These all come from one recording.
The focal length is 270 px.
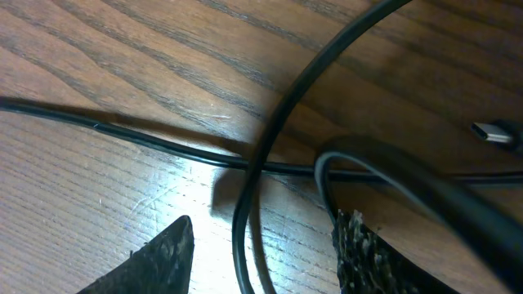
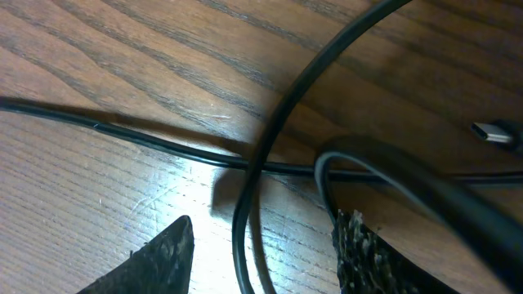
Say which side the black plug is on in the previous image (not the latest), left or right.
Right
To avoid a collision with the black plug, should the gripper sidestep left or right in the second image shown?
Left
